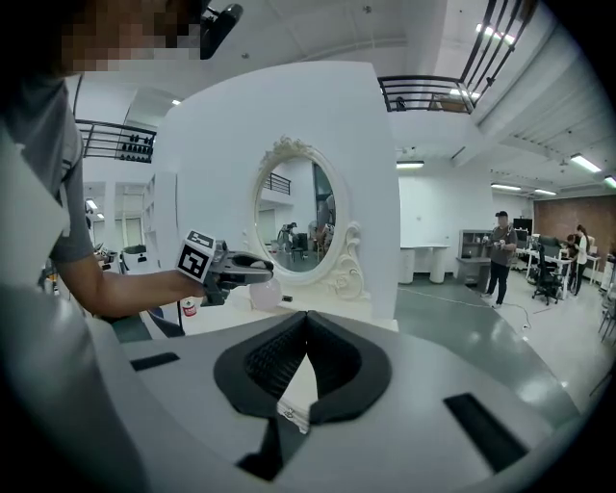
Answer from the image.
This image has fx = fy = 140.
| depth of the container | 0.318 metres |
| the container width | 0.073 metres |
